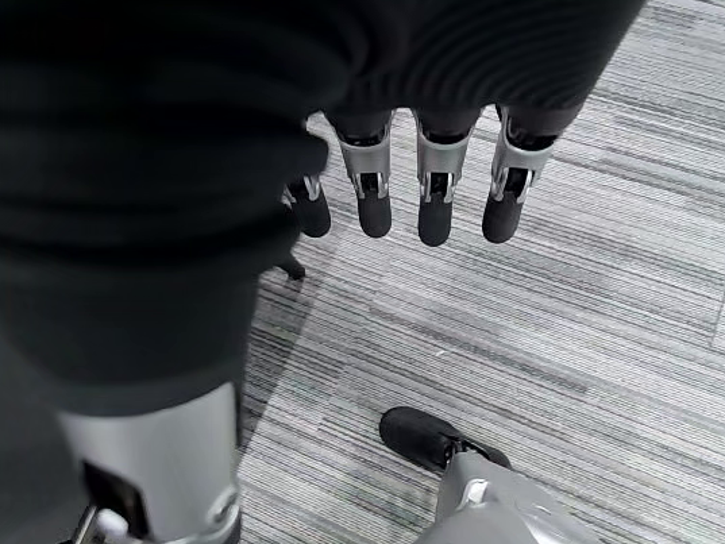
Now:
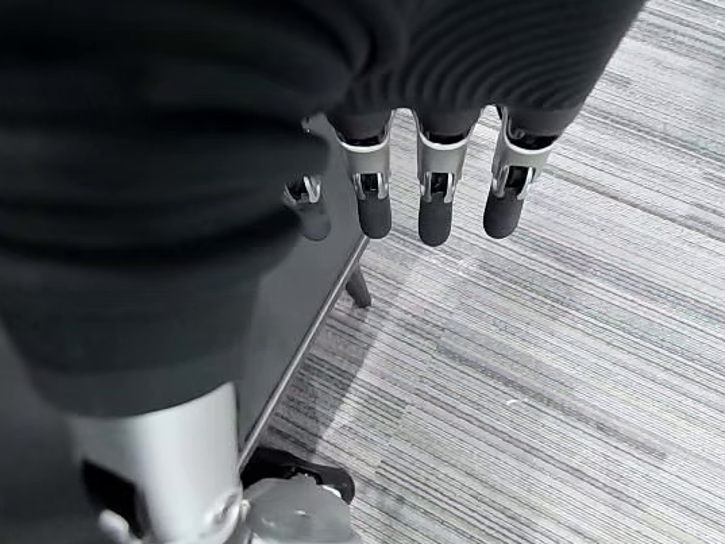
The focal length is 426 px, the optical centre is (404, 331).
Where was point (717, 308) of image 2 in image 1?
[632, 246]
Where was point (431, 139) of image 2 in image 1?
on the gripper
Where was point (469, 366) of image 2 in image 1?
[400, 324]
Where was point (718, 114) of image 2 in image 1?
[628, 58]
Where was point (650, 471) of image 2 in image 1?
[572, 405]
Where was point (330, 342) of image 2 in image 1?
[269, 314]
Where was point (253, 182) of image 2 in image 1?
on the gripper
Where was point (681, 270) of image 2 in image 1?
[596, 213]
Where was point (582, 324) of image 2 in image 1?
[504, 274]
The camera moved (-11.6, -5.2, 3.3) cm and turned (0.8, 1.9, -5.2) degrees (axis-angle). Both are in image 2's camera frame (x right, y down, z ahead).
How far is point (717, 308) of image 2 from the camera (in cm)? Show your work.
Match in image 1: (632, 246)
Lens distortion: small
With the camera's turn undone = (632, 246) rotated by (-0.8, -1.9, 5.2) degrees = (620, 274)
Shift in x = 620 − 717 = -97 px
Pixels from centre = 620 − 404 = 216 px
Depth = (focal length × move right − pixels from centre × move ahead) / shift = (426 × (-11.6) − 216 × 3.3) / (-97) = (-4941.6 − 712.8) / (-97) = -5654.4 / (-97) = 58.3 cm
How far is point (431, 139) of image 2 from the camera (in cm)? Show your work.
Match in image 1: it moves with the camera, so can't triangulate
Estimated depth ≈ 13.0 cm
